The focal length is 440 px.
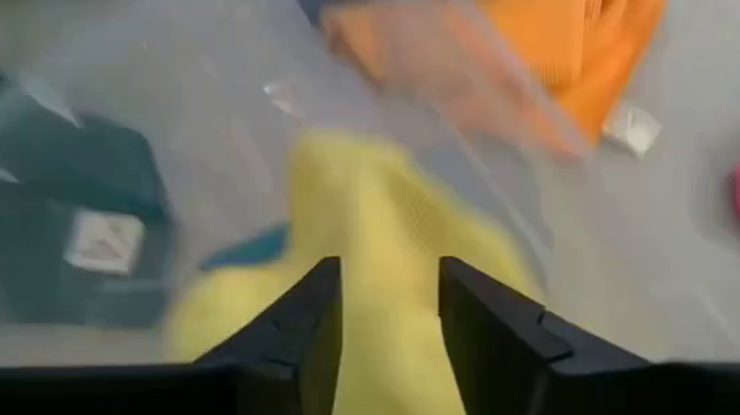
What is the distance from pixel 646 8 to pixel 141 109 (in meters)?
0.339

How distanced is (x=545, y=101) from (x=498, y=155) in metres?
0.042

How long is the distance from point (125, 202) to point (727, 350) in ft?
1.185

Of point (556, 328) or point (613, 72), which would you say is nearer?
point (556, 328)

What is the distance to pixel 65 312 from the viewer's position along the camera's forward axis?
0.285m

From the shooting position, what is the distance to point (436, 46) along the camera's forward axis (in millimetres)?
295

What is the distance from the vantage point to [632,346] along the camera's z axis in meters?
0.240

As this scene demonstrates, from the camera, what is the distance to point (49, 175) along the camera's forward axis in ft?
0.981

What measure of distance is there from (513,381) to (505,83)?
0.215 m

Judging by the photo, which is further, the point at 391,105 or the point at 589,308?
the point at 391,105

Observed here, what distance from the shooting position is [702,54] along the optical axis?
26.7 centimetres

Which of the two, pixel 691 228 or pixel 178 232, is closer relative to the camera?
pixel 691 228

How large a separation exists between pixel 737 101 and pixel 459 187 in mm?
166

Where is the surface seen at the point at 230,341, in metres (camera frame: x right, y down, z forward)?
(-0.021, 0.020, 0.065)

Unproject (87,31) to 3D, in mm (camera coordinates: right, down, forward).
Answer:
(-229, -143, 343)

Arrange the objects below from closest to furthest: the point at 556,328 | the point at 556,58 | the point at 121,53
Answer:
the point at 556,328, the point at 556,58, the point at 121,53

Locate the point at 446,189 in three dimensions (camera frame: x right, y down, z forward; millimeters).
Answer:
(46, -11, 272)

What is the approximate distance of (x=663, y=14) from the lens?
261mm

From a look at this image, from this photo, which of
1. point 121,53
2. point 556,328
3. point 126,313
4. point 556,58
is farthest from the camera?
point 121,53

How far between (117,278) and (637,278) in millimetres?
311

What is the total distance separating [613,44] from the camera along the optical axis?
0.255 m

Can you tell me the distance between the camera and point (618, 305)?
0.803 feet

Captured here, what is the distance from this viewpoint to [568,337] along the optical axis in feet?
0.220
